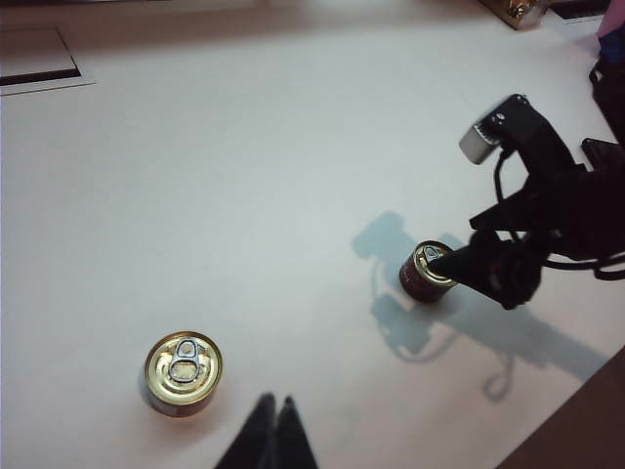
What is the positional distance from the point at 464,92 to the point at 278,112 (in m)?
0.340

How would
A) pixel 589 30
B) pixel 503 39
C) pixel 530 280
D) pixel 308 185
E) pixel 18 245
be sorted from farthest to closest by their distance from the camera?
pixel 589 30
pixel 503 39
pixel 308 185
pixel 18 245
pixel 530 280

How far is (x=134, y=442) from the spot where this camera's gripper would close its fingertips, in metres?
0.281

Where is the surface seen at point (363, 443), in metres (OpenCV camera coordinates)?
(0.035, 0.170, 0.365)

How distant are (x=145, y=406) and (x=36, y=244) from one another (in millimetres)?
172

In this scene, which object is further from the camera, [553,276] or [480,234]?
[553,276]

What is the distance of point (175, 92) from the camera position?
1.771ft

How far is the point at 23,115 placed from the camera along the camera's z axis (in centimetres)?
45.7

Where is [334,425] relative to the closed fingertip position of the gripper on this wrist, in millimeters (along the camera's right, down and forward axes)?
(20, 118, 271)

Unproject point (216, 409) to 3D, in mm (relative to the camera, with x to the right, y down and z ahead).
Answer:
(-82, 136, 348)

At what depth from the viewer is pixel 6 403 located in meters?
0.312

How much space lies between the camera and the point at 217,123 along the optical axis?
0.530 metres

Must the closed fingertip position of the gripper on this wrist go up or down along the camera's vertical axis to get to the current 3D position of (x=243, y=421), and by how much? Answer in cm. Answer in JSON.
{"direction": "down", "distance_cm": 10.8}

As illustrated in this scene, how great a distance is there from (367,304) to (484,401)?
0.140 m

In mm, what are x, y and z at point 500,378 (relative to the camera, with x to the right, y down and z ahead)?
(176, 140, 437)

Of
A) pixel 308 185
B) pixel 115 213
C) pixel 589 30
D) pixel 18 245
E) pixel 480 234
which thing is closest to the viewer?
pixel 480 234

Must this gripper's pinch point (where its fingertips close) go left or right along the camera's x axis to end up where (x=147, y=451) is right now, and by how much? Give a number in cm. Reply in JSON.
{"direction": "left", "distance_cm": 11.5}

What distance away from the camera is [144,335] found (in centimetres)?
36.5

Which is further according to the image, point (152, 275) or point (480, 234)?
point (152, 275)

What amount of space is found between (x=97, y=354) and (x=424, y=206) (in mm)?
384

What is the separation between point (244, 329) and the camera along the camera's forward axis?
392 mm

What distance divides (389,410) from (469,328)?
5.21 inches

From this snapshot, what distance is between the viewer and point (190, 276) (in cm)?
40.7

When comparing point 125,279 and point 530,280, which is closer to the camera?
point 530,280

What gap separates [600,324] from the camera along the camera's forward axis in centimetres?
51.6

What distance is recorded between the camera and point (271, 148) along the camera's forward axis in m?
0.533

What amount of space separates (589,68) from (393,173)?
64.7 cm
